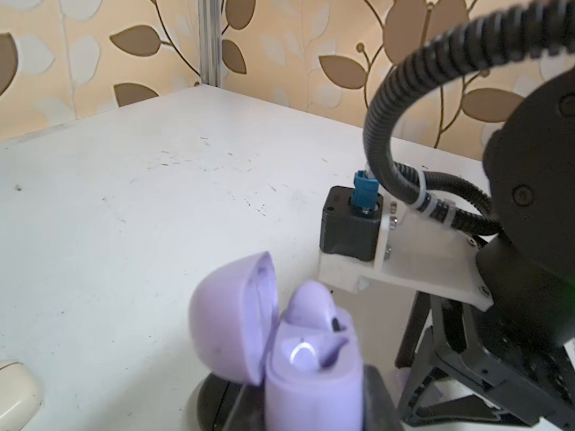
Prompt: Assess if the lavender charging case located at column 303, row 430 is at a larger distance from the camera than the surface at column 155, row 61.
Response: no

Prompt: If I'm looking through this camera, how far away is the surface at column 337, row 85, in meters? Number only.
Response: 0.730

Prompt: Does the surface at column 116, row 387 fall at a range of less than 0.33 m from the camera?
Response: yes

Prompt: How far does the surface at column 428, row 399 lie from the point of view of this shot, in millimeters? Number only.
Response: 226

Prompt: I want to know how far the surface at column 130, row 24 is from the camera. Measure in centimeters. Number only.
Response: 65.6

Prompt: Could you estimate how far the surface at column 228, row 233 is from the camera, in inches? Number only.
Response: 15.2

